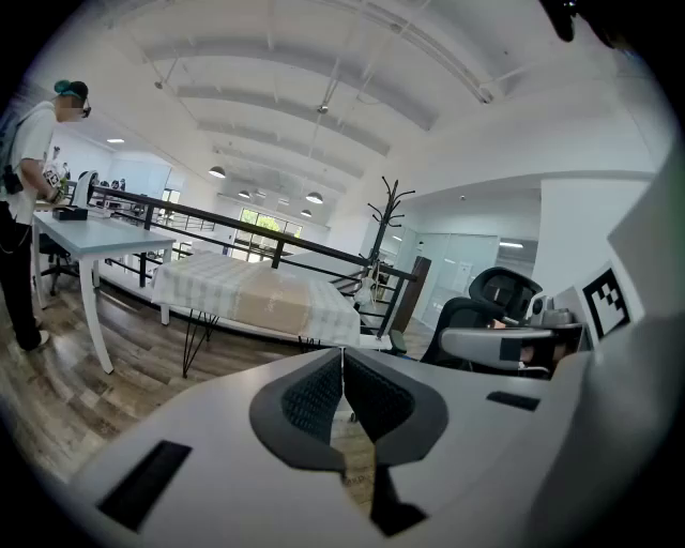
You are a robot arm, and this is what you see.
A straight line from the surface at 336,263 to the surface at 367,185 would be 2.60 m long.
The direct distance between the surface at 250,141 and the surface at 299,124 works out to 1.68 m.
Relative to the camera, the surface at 250,141 sits at a depth of 3.46 m.
As the crow flies, the surface at 320,345 to the surface at 307,163 is 4.99 m.
Along the camera's viewing axis, the surface at 307,163 is 4.33 m out.
Relative to the camera, the surface at 336,263 sits at a depth of 2.98 m.
Of the surface at 299,124 and the surface at 320,345, the camera is closer to the surface at 320,345.
Between the surface at 461,209 and the surface at 367,185, the one more in the foreground is the surface at 461,209.
